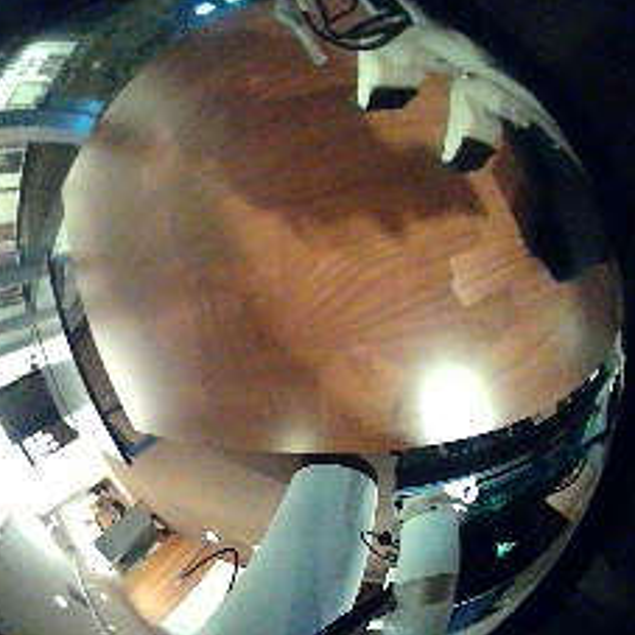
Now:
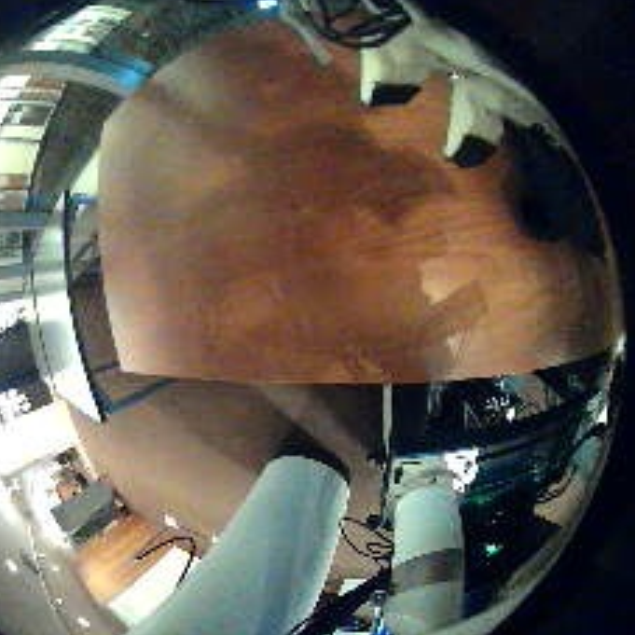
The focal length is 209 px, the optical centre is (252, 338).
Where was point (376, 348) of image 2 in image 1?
[351, 427]
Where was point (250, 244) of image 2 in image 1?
[215, 335]
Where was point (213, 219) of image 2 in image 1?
[177, 309]
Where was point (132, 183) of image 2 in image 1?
[99, 262]
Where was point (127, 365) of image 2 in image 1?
[139, 426]
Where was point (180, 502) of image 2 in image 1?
[218, 516]
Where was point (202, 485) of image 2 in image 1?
[237, 498]
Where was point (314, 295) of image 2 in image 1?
[284, 383]
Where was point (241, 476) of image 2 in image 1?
[274, 486]
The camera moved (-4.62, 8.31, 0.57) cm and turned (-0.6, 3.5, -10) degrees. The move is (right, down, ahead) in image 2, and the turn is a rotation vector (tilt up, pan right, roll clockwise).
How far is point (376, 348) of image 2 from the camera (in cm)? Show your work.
Match in image 1: (351, 427)
Lens distortion: too large to triangulate
Depth by eye ~ 17.0 cm
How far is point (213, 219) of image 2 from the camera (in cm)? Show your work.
Match in image 1: (177, 309)
Lens distortion: too large to triangulate
Depth by eye ~ 21.3 cm
